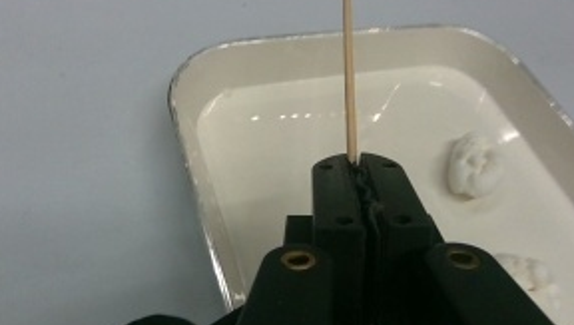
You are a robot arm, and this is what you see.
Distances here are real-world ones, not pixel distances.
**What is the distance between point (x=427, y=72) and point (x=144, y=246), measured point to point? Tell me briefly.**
I get 14.3 centimeters.

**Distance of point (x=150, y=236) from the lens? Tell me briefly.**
Depth: 13.5 centimeters.

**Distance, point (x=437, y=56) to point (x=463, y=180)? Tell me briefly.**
I'd say 6.9 centimeters.

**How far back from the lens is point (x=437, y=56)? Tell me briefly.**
I'd say 19.8 centimeters.

